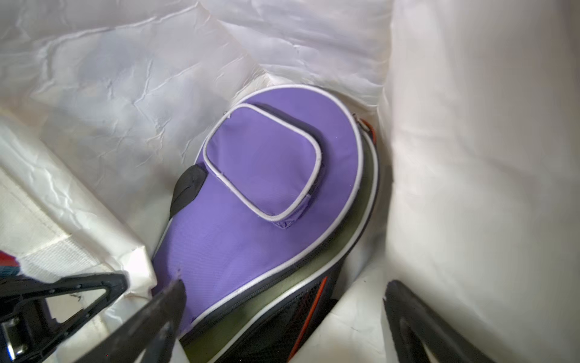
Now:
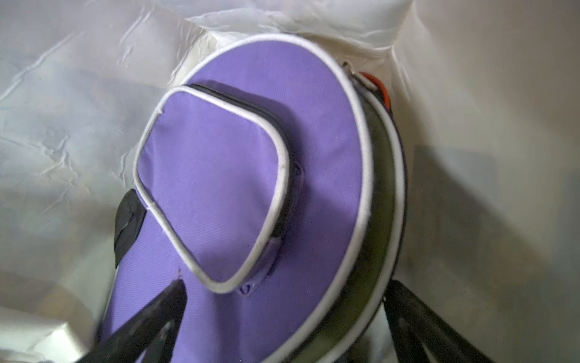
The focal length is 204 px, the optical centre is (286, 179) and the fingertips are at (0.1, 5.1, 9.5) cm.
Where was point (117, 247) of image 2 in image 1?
[175, 204]
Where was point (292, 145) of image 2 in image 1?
[322, 150]
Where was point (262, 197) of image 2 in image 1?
[303, 173]
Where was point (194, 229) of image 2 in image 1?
[252, 188]
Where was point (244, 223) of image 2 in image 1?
[290, 186]
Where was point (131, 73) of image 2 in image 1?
[216, 88]
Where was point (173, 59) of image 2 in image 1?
[241, 85]
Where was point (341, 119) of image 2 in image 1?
[349, 142]
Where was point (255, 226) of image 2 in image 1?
[298, 187]
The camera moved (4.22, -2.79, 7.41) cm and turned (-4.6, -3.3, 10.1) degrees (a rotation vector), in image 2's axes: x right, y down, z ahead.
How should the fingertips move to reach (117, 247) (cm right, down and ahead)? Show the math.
In image 1: (175, 204)
Lens distortion: small
With the camera's turn undone = (175, 204) rotated by (4.6, 3.3, -10.1) degrees = (195, 204)
Shift in x = 195 − 117 = 78 px
Pixels from centre = 195 − 286 = -91 px
Depth = (focal length × move right − pixels from centre × move ahead) / shift = (204 × 4.22 − (-91) × 7.41) / 78 = (860.88 − (-674.31)) / 78 = 1535.19 / 78 = 19.7 cm
Right of the camera ≈ -16.4 cm
Down from the camera ≈ 6.1 cm
Offset = (right, down, depth) − fingertips = (-16.4, 6.1, 19.7) − (0.1, 5.1, 9.5) = (-16.5, 1.0, 10.2) cm
Between the fingers? no
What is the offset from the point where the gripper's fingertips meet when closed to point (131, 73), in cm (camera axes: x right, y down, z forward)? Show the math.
In image 1: (216, 88)
Lens distortion: small
With the camera's turn undone = (216, 88) rotated by (4.6, 3.3, -10.1) degrees = (210, 83)
Shift in x = 210 − 131 = 79 px
Pixels from centre = 210 − 286 = -76 px
Depth = (focal length × move right − pixels from centre × move ahead) / shift = (204 × 4.22 − (-76) × 7.41) / 79 = (860.88 − (-563.16)) / 79 = 1424.04 / 79 = 18.0 cm
Right of the camera ≈ -13.7 cm
Down from the camera ≈ -8.8 cm
Offset = (right, down, depth) − fingertips = (-13.7, -8.8, 18.0) − (0.1, 5.1, 9.5) = (-13.8, -13.9, 8.5) cm
Between the fingers? no
